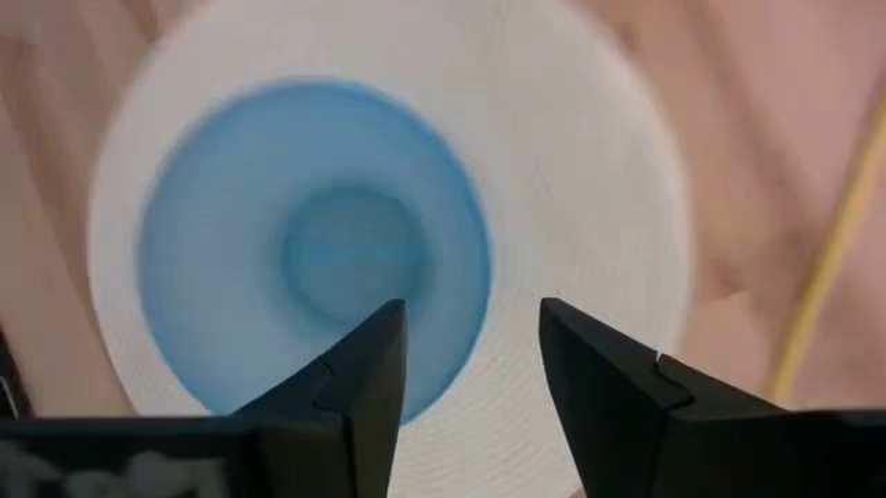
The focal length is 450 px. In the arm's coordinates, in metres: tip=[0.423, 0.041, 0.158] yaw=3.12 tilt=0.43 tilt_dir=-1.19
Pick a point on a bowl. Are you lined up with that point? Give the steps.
Bowl: pixel (312, 249)
Going straight down, the gripper lands at: (506, 287)
Offset right in the picture ~ -0.119 m
Offset up in the picture ~ 0.021 m
Picture right, in the arm's axes = (cos(yaw), sin(yaw)) = (cos(3.12), sin(3.12)) = (-1.000, 0.022)
Picture up, in the arm's axes = (-sin(yaw), cos(yaw)) = (-0.022, -1.000)
Move = offset right * picture right + offset up * picture up = -0.119 * (-1.000, 0.022) + 0.021 * (-0.022, -1.000) = (0.119, -0.024) m
New position = tip + move = (0.423, 0.041) + (0.119, -0.024) = (0.542, 0.017) m
Length of the move = sqrt(0.119**2 + (-0.024)**2) = 0.121 m
Lined up (within 0.02 m)? 0.121 >= 0.02, so no
